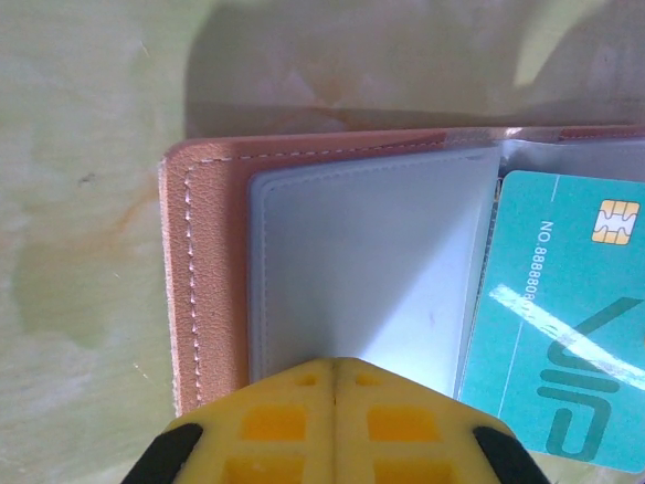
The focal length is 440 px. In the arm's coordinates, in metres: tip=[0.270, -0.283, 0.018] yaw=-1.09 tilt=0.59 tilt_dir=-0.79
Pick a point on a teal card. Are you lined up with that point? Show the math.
Teal card: pixel (563, 330)
Where the gripper would land: (335, 354)
Offset right in the picture ~ 0.060 m
Offset up in the picture ~ -0.006 m, after correcting for the viewing angle (in raw pixels, the point is above the landing spot)
Picture right, in the arm's axes = (cos(yaw), sin(yaw)) = (cos(-1.09), sin(-1.09)) = (0.462, -0.887)
Picture up, in the arm's axes = (-sin(yaw), cos(yaw)) = (0.887, 0.462)
Move = offset right * picture right + offset up * picture up = 0.060 * (0.462, -0.887) + (-0.006) * (0.887, 0.462) = (0.022, -0.056) m
Goal = tip + move = (0.270, -0.283) + (0.022, -0.056) = (0.292, -0.339) m
Length of the move = sqrt(0.022**2 + (-0.056)**2) = 0.060 m
Lined up (within 0.02 m)? 0.060 >= 0.02, so no
